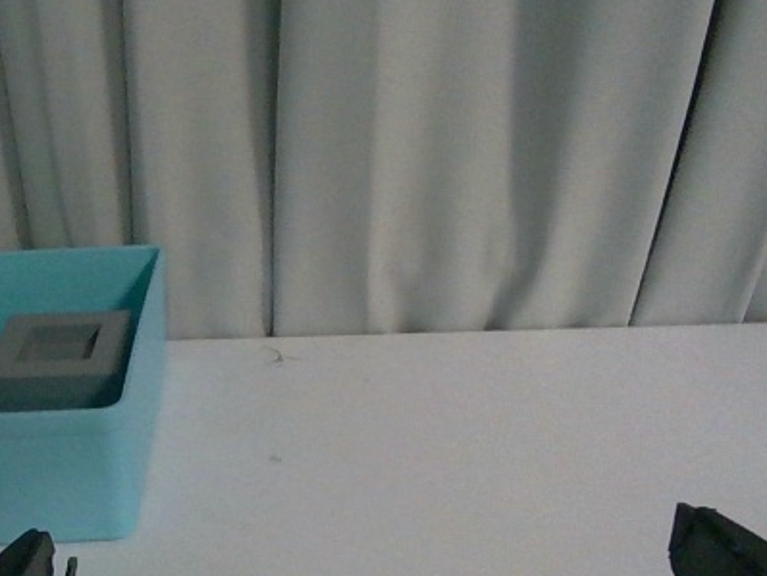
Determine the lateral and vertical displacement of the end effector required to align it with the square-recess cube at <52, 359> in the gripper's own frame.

left: 15.3cm, down: 18.2cm

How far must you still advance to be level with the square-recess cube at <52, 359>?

about 36.5cm

